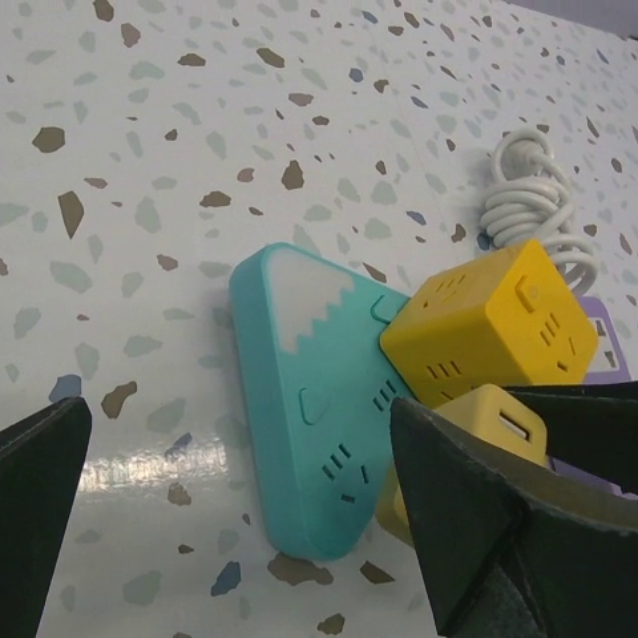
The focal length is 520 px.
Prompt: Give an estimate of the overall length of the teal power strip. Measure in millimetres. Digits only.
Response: 124

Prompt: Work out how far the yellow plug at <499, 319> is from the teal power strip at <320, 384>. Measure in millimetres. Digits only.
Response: 75

